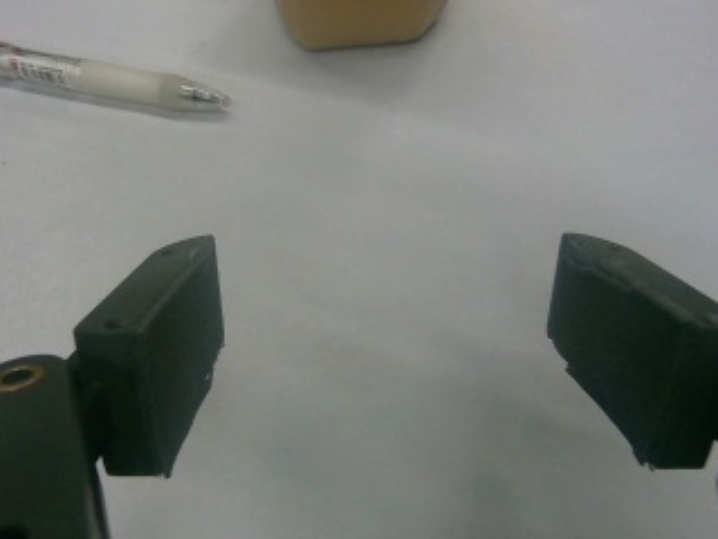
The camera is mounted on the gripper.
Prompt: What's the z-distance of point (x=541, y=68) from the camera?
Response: 17.8 centimeters

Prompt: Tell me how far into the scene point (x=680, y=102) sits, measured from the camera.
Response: 16.8 centimeters

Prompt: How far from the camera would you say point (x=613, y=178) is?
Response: 15.2 centimeters

